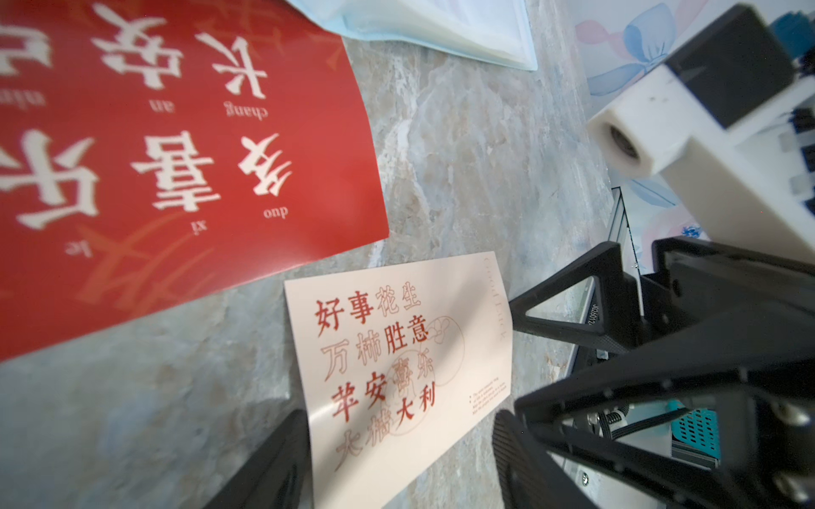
Input: To aim straight at the red card near column 191, row 174, how far up or down in the tool frame should the gripper travel? Report lengths in centimetres.
Output: Up by 7.2 cm.
Input: Distance from the end of the fingers to the whitish-backed card near column 403, row 333, please. Report lengths in centimetres.
Output: Approx. 4.2 cm.
Input: how much further does the gripper need to advance to be level with the red card near column 191, row 174
Report lengths in centimetres.
Output: Approx. 2.1 cm.
Input: If I wanted my jaws lined up with the red card near column 191, row 174, how far would I slide sideways? Report lengths in centimetres.
Output: Left by 6.0 cm.
